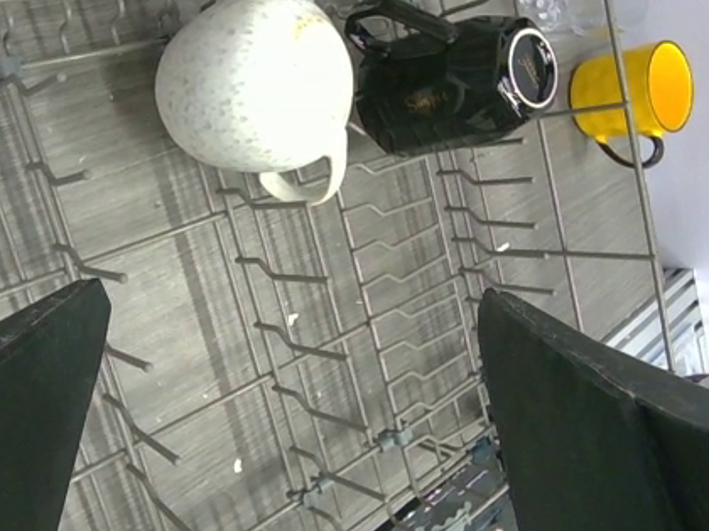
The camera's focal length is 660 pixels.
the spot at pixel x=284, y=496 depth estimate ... 48.1 cm
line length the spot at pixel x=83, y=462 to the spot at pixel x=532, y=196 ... 46.4 cm
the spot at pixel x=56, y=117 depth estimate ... 36.3 cm
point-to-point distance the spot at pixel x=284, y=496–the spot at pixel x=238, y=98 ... 30.0 cm
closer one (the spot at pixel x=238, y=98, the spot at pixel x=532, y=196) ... The spot at pixel x=238, y=98
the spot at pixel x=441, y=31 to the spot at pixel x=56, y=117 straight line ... 23.1 cm
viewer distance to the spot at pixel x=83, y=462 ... 38.5 cm
